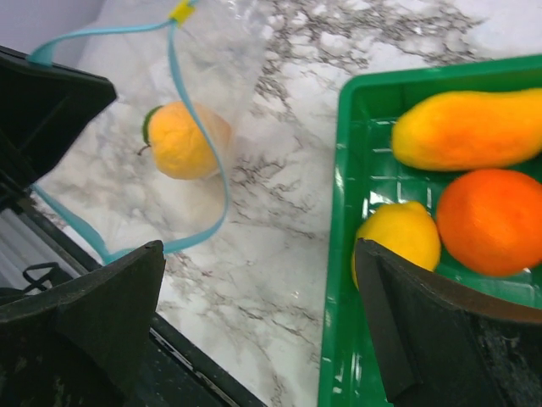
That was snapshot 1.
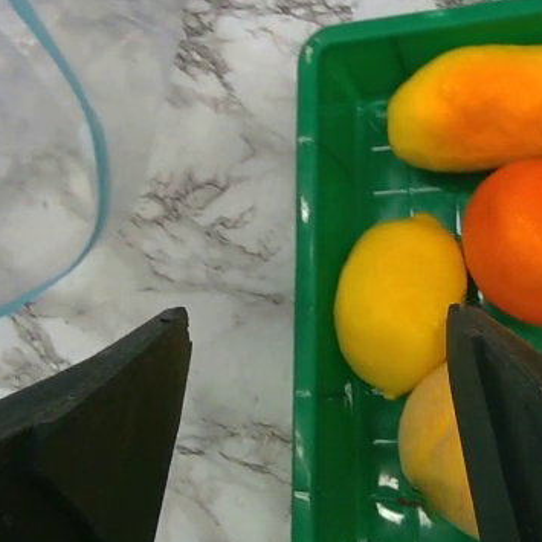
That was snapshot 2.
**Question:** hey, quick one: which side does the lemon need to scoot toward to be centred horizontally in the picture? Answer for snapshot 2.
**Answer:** left

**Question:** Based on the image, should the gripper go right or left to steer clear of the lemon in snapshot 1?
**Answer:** left

